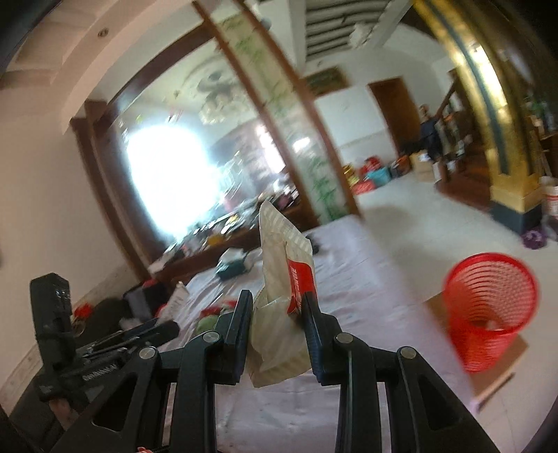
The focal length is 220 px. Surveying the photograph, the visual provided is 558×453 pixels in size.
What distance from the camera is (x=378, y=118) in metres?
3.70

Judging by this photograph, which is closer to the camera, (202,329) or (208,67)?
(202,329)

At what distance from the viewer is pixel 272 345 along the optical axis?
0.10m

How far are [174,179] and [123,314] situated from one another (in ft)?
4.33

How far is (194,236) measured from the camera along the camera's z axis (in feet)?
4.49

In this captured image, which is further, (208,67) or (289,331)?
(208,67)

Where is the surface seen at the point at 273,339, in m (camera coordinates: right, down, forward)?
(-0.001, 0.052, 0.104)

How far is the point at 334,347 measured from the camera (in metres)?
0.07

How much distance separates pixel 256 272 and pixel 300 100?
965 millimetres

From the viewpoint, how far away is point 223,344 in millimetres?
78

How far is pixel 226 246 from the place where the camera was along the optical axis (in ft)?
4.01

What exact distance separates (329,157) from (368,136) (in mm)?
3655

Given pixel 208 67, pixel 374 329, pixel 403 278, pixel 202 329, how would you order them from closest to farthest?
pixel 374 329, pixel 403 278, pixel 202 329, pixel 208 67

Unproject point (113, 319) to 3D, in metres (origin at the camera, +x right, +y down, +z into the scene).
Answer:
(-1.177, 0.582, 1.161)

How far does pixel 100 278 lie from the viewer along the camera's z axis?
1.33m

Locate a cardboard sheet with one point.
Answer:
(502, 369)

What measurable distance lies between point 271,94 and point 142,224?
1.36 meters

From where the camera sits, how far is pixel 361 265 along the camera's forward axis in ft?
1.75
